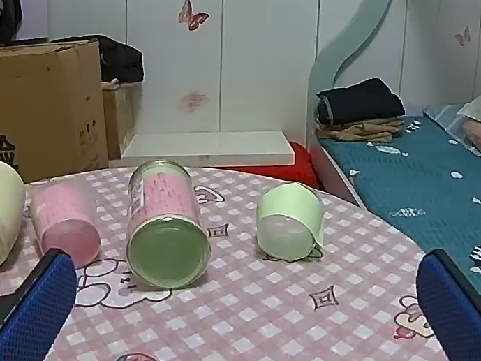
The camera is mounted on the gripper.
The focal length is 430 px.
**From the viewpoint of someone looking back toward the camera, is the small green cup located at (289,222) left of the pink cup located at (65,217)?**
Yes.

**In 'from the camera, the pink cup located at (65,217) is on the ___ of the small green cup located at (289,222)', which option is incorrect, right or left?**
Right.

